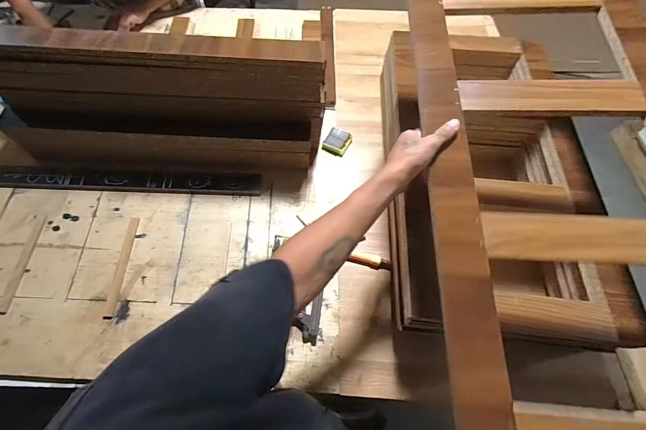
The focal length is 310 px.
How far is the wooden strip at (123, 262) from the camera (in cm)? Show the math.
Edges: (135, 217), (106, 320)
Real size ≈ 24.3 cm
Size in pixels = sqrt((135 - 106)^2 + (320 - 217)^2) = 107 px
Distance from the camera = focal length * real size / size in pixels = 310 * 24.3 / 107 = 70.4 cm
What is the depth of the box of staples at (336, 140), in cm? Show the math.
Edges: (344, 130), (330, 153)
Real size ≈ 7.6 cm
Size in pixels = sqrt((344 - 330)^2 + (153 - 130)^2) = 27 px
Distance from the camera = focal length * real size / size in pixels = 310 * 7.6 / 27 = 87.3 cm
